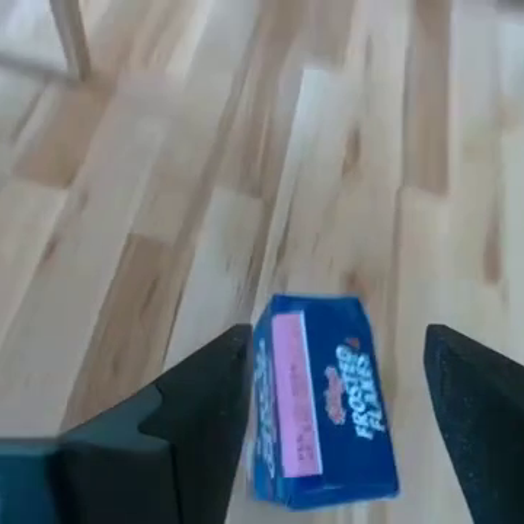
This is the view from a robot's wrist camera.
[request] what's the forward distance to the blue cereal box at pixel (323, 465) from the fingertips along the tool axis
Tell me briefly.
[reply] Around 2.6 cm to go.
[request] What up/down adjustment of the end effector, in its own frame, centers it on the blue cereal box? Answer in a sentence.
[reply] You need 5.8 cm down.
